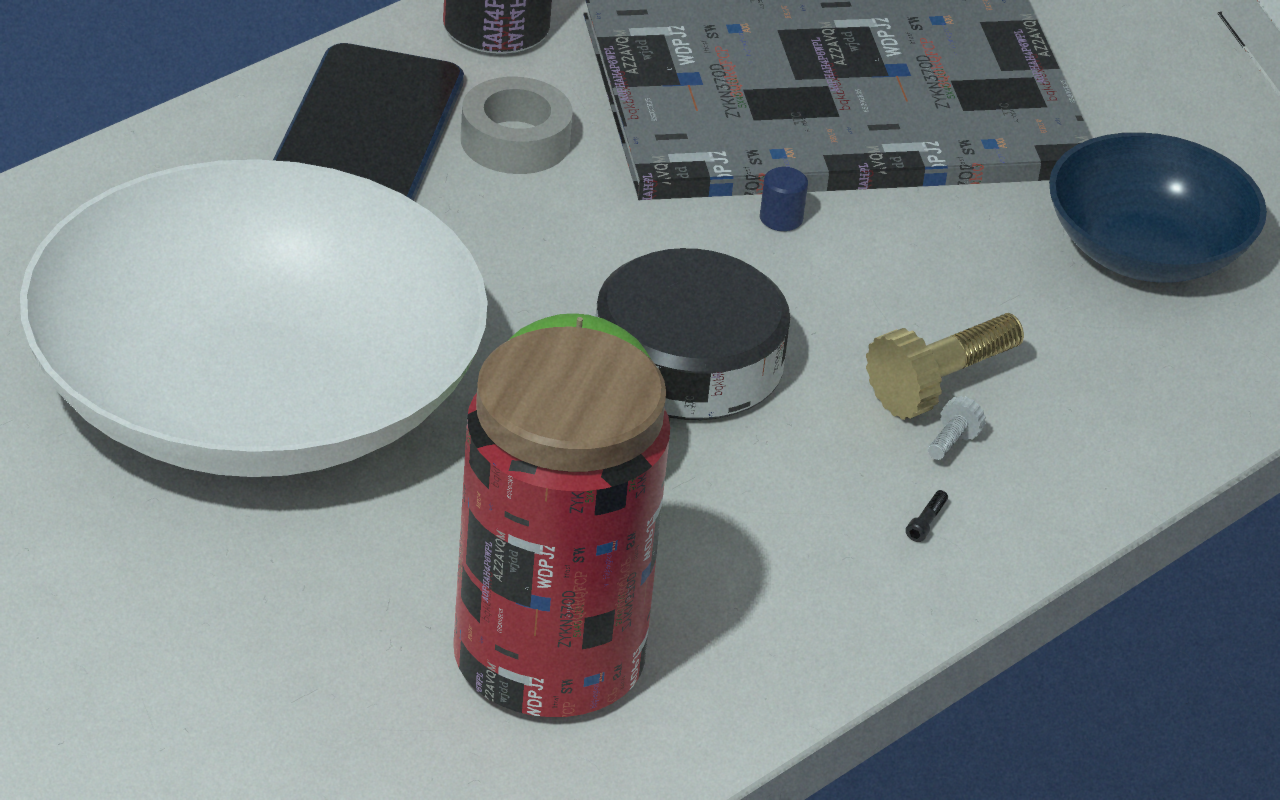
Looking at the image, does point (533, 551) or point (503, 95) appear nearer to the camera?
point (533, 551)

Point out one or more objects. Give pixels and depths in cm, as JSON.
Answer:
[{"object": "can", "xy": [702, 327], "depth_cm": 155.2}]

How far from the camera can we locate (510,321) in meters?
1.600

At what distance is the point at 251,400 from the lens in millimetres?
1539

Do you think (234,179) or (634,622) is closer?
(634,622)

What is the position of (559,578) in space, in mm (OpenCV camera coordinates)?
(-31, 68, 1357)

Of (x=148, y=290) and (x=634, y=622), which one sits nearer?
(x=634, y=622)

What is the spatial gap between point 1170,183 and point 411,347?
1.266 ft

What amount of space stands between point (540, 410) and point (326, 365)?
9.89 inches

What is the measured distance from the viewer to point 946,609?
4.852 ft

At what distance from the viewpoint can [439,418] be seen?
5.072 ft

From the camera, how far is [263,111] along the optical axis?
1.707m

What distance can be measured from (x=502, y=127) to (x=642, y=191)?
73mm

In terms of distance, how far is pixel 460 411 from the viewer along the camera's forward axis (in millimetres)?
1551

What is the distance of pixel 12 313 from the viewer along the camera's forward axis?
5.176ft

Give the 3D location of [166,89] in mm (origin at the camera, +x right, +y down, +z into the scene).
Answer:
(-403, -264, 3045)

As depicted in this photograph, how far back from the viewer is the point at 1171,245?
1.675m

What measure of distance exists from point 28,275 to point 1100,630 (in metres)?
1.273
